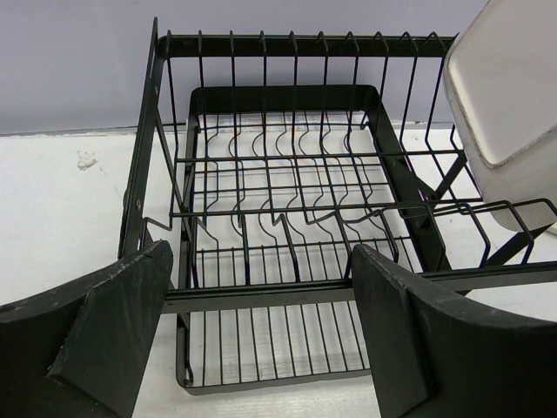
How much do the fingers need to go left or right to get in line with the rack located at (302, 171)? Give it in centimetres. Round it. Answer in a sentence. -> The side offset from the fingertips to the rack located at (302, 171) works out to 5 centimetres to the right.
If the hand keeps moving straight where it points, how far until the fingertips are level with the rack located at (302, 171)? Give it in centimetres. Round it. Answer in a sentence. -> For the fingertips to be even with the rack located at (302, 171), the arm must advance 27 centimetres.
